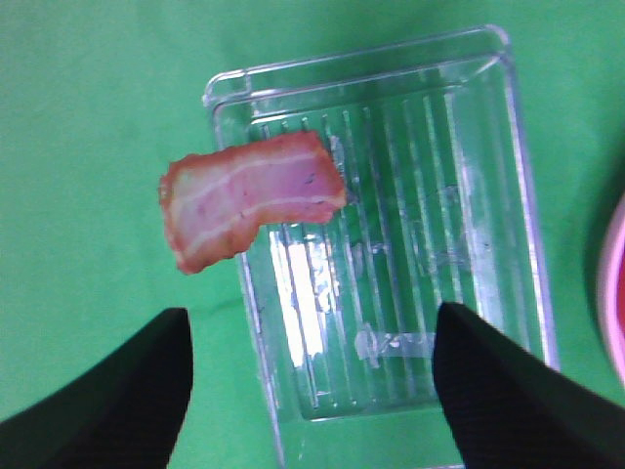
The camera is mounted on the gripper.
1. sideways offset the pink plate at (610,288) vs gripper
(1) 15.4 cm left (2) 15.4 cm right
(2) 15.4 cm right
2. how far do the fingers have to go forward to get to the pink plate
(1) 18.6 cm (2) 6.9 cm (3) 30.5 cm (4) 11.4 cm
(4) 11.4 cm
